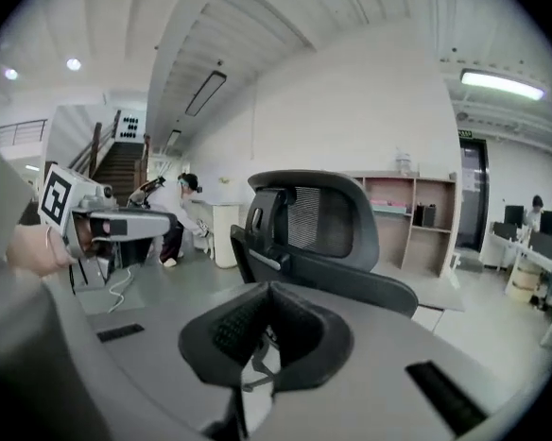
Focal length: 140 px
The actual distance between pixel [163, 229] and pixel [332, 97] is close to 57.3 inches.
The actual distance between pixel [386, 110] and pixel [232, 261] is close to 79.5 inches.
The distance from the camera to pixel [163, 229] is 7.1 inches.
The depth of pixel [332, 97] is 37.0 inches.
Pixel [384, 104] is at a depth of 27.5 inches.
